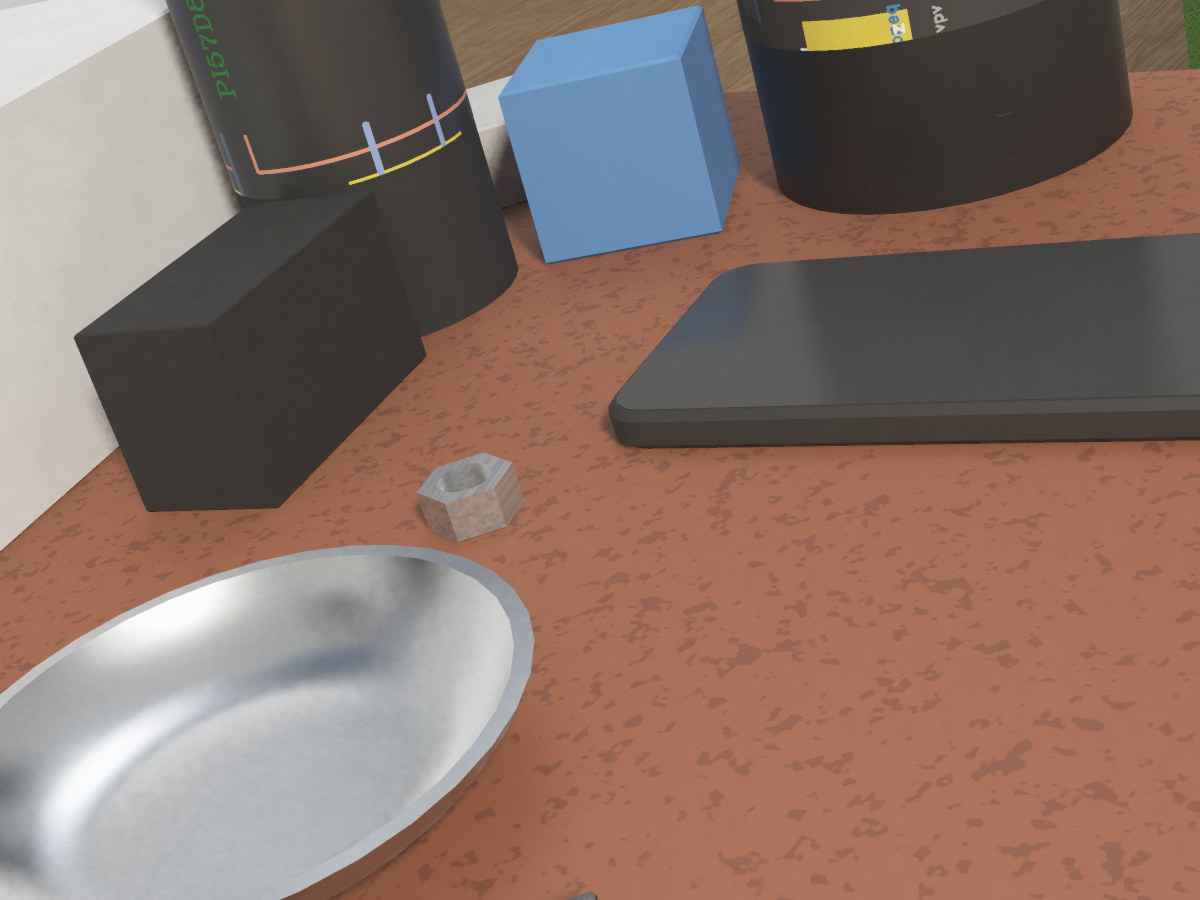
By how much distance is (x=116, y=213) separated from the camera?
0.414 metres

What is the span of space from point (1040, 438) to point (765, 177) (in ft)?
0.577

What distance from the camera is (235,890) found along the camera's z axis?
0.246m

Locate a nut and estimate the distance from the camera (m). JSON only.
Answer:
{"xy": [471, 497], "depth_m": 0.324}

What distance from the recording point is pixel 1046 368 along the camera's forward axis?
31.1 cm

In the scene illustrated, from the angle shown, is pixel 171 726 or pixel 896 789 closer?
pixel 896 789

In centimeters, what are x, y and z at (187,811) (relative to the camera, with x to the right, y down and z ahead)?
(-6.1, 5.3, 26.6)

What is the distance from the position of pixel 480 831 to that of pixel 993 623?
8.0 centimetres

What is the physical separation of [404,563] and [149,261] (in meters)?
0.165

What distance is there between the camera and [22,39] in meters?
0.450

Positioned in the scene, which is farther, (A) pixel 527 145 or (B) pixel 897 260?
(A) pixel 527 145

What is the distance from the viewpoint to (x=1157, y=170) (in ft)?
1.309

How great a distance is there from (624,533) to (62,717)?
9.8 centimetres

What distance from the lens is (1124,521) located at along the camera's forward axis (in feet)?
0.911

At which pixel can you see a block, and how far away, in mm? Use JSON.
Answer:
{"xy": [254, 353], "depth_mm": 355}

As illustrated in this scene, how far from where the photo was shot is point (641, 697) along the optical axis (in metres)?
0.269

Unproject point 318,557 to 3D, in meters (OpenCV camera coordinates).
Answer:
(-0.047, 0.018, 0.298)

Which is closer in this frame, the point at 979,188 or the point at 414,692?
the point at 414,692

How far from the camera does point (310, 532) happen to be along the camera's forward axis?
34.7 centimetres
